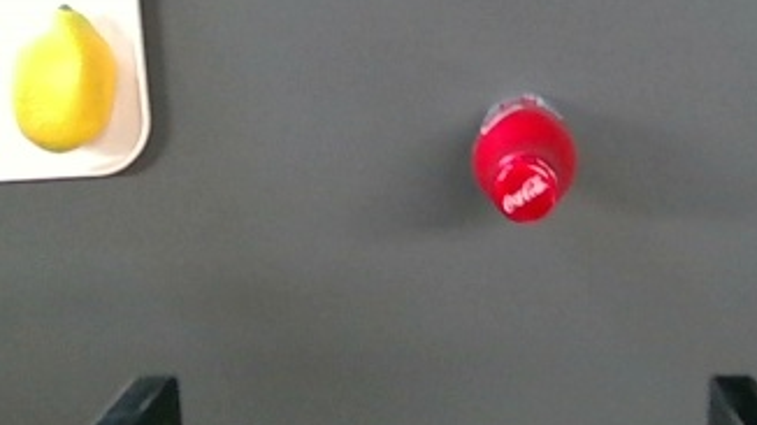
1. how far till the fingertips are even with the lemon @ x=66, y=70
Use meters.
0.358
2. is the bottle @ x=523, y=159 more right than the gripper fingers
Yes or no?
Yes.
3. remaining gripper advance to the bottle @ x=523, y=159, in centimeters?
27.2
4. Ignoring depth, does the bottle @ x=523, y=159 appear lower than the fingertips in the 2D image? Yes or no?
No.
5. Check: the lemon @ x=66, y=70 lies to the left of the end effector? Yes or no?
Yes.
